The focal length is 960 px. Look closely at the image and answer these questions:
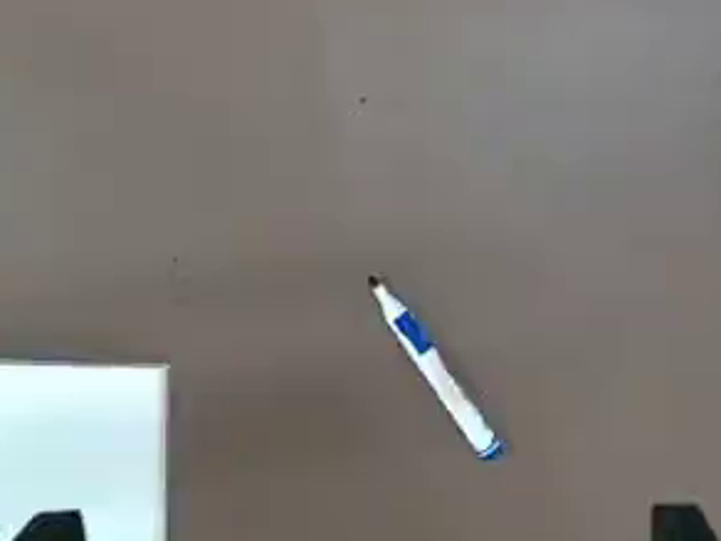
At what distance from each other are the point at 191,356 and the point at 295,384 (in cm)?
6.8

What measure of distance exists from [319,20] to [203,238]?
0.511 ft

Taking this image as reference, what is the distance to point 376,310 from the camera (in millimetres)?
612

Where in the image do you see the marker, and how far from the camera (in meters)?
[433,371], 0.605 meters

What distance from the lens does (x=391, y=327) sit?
0.609 m

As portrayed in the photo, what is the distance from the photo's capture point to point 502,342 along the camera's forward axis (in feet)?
1.997

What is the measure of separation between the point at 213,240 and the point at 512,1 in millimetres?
242

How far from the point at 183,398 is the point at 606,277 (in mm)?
279

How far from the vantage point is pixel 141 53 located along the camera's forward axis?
0.604 metres

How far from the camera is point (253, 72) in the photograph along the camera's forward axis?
60.0 centimetres

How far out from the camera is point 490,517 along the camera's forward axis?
624 mm

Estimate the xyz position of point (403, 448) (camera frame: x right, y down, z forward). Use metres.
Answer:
(0.028, 0.112, 0.622)

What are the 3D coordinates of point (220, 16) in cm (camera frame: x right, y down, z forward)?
(-8.8, -16.1, 59.7)

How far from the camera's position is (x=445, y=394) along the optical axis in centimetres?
60.6

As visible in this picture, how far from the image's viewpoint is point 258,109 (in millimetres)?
603
